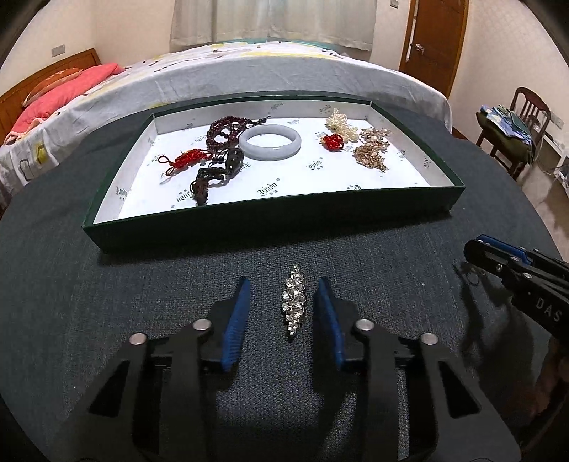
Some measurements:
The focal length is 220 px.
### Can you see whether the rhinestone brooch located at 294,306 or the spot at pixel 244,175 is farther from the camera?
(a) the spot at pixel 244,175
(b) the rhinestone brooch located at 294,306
a

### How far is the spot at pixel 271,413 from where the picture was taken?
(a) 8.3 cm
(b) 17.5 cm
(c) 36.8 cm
a

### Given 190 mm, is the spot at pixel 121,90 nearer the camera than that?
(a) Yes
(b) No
b

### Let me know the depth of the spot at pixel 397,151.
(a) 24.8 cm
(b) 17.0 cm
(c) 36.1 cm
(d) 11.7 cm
a

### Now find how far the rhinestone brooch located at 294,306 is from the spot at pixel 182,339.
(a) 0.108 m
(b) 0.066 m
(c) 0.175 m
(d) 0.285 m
b

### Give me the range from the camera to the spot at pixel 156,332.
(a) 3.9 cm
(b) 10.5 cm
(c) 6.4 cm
b

